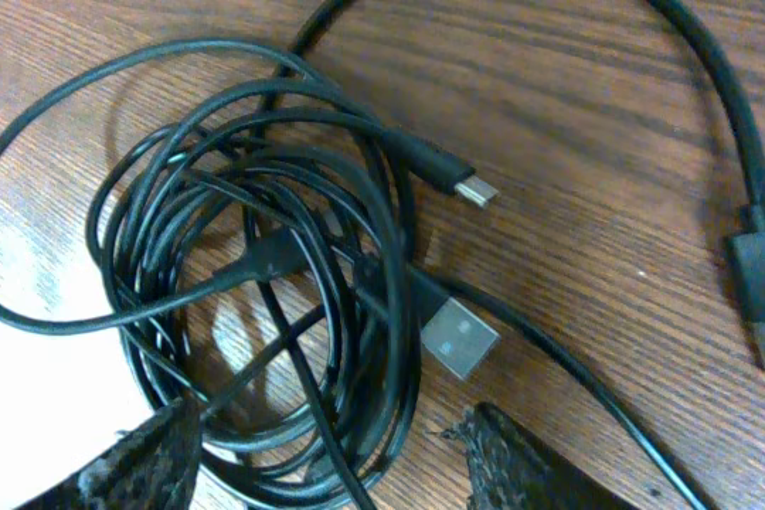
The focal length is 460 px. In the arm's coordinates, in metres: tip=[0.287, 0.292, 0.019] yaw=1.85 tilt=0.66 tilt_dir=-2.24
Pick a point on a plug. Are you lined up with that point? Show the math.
Plug: pixel (760, 248)
Spot straight below the gripper: (364, 406)
Gap right in the picture ~ 0.077 m
Gap up in the picture ~ 0.035 m
Picture right, in the arm's axes = (cos(yaw), sin(yaw)) = (cos(1.85), sin(1.85)) = (-0.276, 0.961)
Picture up, in the arm's axes = (-sin(yaw), cos(yaw)) = (-0.961, -0.276)
Move = gap right * picture right + gap up * picture up = 0.077 * (-0.276, 0.961) + 0.035 * (-0.961, -0.276) = (-0.055, 0.064) m
New position = tip + move = (0.287, 0.292) + (-0.055, 0.064) = (0.232, 0.356) m
Length of the move = sqrt((-0.055)**2 + 0.064**2) = 0.084 m
Lined up (within 0.02 m)? 0.084 >= 0.02, so no
